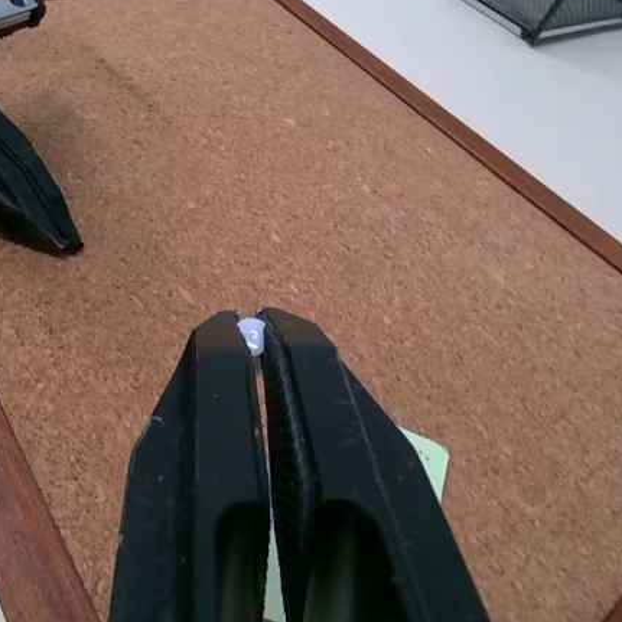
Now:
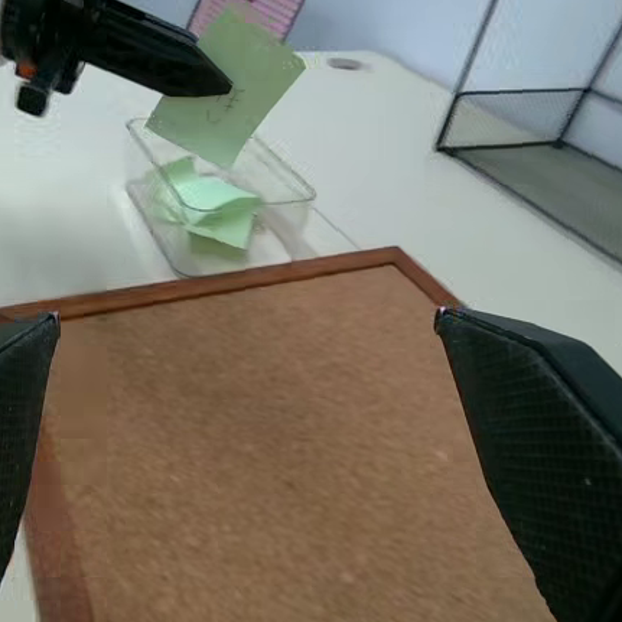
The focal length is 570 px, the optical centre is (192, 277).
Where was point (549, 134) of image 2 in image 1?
out of view
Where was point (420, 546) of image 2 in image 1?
[260, 185]
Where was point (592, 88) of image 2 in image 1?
out of view
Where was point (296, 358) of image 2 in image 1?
[146, 50]
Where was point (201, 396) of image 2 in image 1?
[42, 77]
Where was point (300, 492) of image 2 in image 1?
[145, 149]
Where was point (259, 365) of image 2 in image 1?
[105, 55]
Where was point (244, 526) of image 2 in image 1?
[86, 172]
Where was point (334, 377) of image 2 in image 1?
[184, 65]
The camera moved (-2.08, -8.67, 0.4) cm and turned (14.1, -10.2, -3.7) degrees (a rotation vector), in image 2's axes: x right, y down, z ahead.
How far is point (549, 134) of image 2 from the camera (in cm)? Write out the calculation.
Same point in image 1: out of view, so can't triangulate
Estimated depth ≈ 63.0 cm
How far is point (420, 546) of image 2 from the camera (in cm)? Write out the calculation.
Same point in image 1: (260, 185)
Lens distortion: small
Corrected for the turn = (260, 185) rotated by (-14.1, 10.2, 3.7) degrees = (367, 334)
Shift in y = 334 - 546 = -212 px
Pixels from centre = 334 - 277 = 57 px
Depth = (focal length · move down - pixels from centre · move ahead) / shift = (570 · (-8.67) - 57 · 0.4) / (-212) = (-4941.9 - 22.8) / (-212) = -4964.7 / (-212) = 23.4 cm
